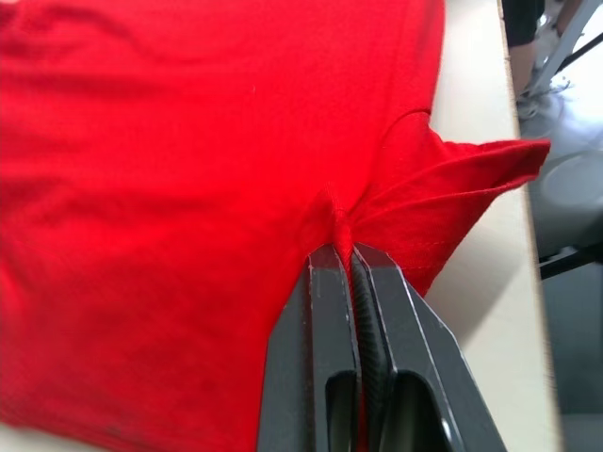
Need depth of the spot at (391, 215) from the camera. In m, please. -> 0.109 meters
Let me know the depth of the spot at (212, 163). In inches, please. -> 6.9 inches
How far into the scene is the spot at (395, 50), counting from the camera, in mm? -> 196 millimeters
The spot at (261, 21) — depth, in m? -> 0.230 meters
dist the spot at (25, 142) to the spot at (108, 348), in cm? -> 13.9 centimeters
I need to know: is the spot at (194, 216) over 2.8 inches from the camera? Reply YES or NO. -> YES
